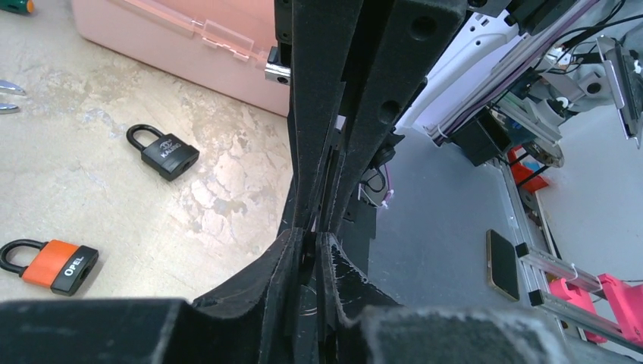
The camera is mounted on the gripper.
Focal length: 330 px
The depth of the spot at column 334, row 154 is 13.8 cm.
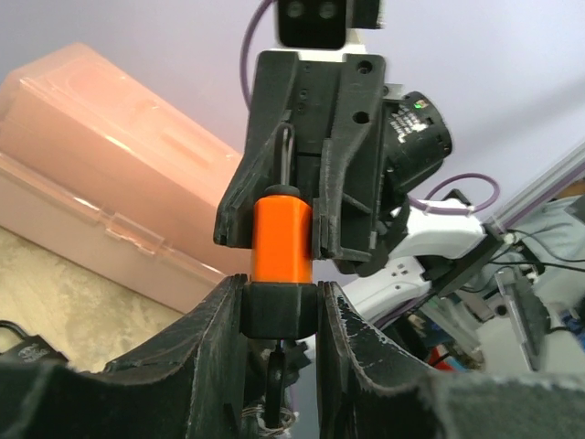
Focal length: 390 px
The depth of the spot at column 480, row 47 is 65.0 cm.
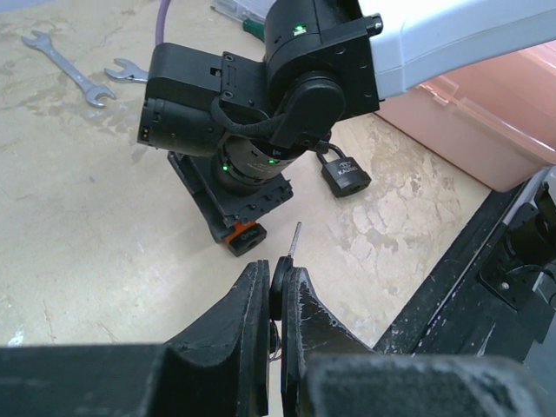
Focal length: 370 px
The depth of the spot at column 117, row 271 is 40.6 cm.
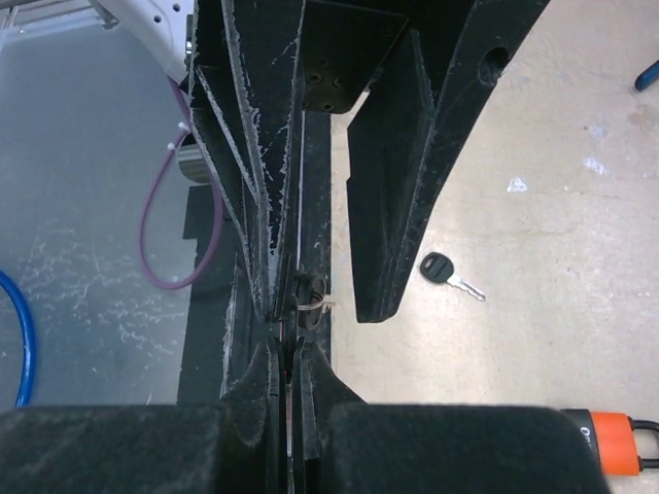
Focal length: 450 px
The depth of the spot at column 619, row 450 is 32.5 cm.
